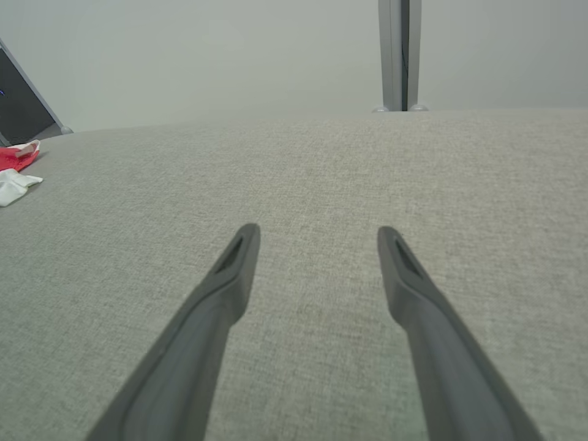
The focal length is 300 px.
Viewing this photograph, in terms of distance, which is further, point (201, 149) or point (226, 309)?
point (201, 149)

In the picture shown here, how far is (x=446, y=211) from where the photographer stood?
0.16 meters

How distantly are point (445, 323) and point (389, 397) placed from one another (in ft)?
0.18

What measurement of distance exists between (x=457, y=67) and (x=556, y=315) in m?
0.50

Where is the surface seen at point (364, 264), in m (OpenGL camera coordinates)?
(0.035, -0.022, -0.148)

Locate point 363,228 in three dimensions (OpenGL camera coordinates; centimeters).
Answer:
(3.9, -0.4, -16.6)

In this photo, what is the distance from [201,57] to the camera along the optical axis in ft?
2.10

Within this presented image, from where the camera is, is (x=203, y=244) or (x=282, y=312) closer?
(x=282, y=312)

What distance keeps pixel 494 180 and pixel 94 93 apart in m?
0.98

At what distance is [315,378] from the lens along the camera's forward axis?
116mm

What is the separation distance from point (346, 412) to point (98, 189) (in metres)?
0.28

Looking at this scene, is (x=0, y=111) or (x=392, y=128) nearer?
(x=392, y=128)

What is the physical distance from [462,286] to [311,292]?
0.224 ft

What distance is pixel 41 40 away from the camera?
76.3cm

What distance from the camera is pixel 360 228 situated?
16.6 cm

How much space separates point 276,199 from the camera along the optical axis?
0.20 m

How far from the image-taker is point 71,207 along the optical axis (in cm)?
26.5

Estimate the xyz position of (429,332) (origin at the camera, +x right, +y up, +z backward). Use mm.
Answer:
(32, -27, -68)

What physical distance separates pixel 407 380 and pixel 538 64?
1.811 ft

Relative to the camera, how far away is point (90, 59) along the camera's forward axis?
751 millimetres

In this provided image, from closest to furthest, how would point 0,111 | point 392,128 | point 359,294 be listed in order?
point 359,294
point 392,128
point 0,111

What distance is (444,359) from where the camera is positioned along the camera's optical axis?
0.204 feet

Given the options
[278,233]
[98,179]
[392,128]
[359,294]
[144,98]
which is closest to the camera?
[359,294]
